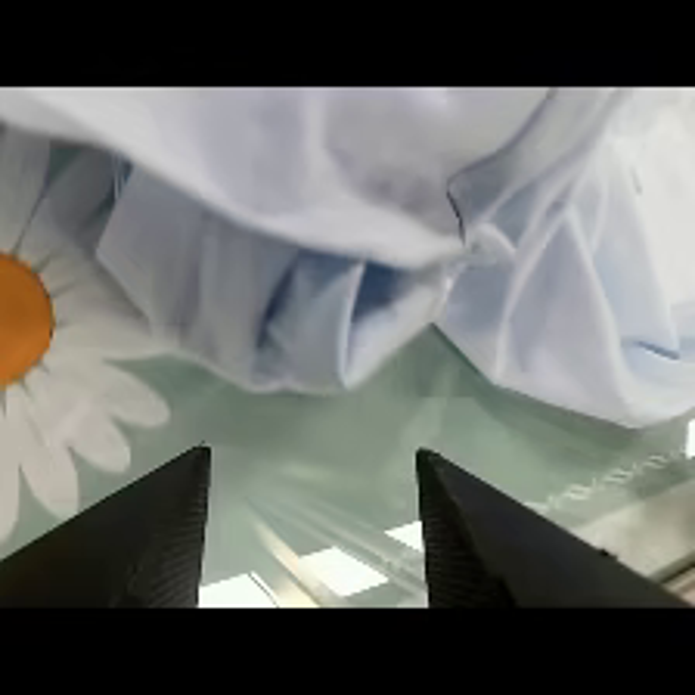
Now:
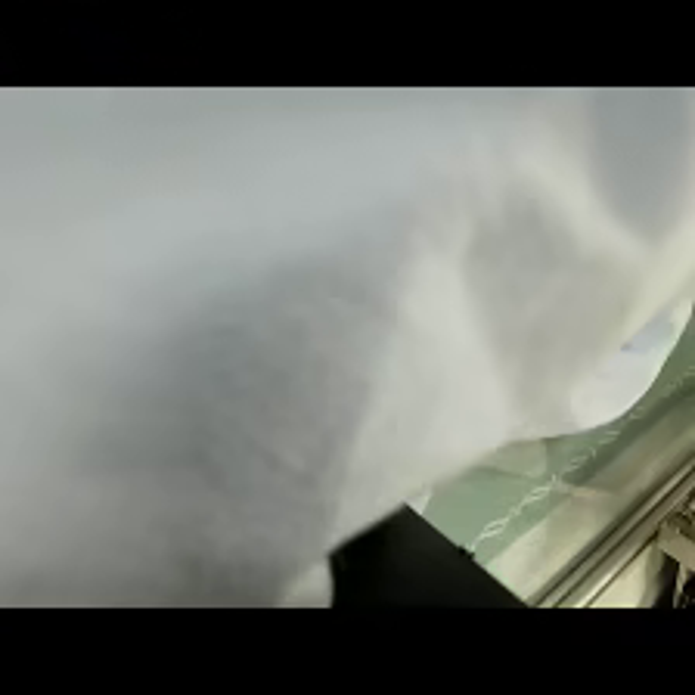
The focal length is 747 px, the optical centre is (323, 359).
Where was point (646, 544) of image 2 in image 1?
out of view
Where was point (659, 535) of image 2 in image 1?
out of view
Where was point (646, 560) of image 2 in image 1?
out of view
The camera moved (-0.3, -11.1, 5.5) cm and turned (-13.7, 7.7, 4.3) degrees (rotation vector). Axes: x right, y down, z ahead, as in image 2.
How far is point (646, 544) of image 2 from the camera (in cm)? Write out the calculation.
Same point in image 1: out of view, so can't triangulate
Depth: about 48.5 cm
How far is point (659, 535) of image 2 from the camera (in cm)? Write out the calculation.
Same point in image 1: out of view, so can't triangulate
Depth: about 49.7 cm
